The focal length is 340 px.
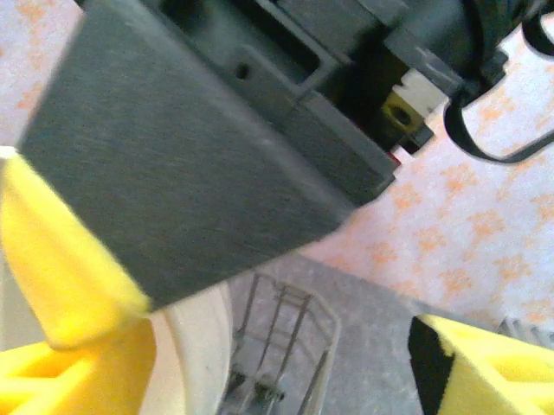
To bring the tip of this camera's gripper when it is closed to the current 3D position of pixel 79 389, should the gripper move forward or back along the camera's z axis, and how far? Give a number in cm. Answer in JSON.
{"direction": "back", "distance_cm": 2.8}

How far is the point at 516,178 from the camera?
54.3 cm

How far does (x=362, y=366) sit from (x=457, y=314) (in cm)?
27.2

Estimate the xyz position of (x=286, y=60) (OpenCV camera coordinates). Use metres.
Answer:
(0.003, -0.029, 0.066)

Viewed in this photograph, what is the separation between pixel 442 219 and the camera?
0.61 m

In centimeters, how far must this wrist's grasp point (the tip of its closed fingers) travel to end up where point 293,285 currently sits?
23.8

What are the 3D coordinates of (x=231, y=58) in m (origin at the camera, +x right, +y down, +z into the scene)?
(-0.008, -0.027, 0.062)

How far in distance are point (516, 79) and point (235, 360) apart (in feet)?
1.79

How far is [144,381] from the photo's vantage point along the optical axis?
94mm

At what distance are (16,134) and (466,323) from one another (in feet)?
2.46

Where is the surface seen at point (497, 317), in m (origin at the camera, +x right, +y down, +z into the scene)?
(0.420, 0.205, 0.631)

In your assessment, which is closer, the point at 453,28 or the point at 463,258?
the point at 453,28

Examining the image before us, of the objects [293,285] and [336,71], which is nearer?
[336,71]

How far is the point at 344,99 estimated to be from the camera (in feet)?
0.27

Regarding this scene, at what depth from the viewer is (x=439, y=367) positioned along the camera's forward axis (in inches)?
3.05

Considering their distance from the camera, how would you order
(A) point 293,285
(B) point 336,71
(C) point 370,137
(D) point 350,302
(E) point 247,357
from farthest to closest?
(D) point 350,302
(E) point 247,357
(A) point 293,285
(C) point 370,137
(B) point 336,71

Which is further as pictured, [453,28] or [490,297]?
[490,297]

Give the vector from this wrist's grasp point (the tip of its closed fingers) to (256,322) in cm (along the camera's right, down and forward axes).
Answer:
(-2.4, 12.9, 39.2)

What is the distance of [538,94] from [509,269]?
0.29 meters

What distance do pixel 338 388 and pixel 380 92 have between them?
1.391 ft

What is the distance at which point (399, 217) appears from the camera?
63.3 cm

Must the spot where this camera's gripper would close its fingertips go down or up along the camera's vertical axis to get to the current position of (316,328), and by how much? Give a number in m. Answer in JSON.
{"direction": "down", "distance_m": 0.142}

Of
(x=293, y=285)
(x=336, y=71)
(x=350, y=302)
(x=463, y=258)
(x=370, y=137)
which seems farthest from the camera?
(x=463, y=258)

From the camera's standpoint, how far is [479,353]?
68mm

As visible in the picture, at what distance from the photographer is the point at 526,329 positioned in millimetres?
600

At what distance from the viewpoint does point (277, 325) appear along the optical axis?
48.8 centimetres
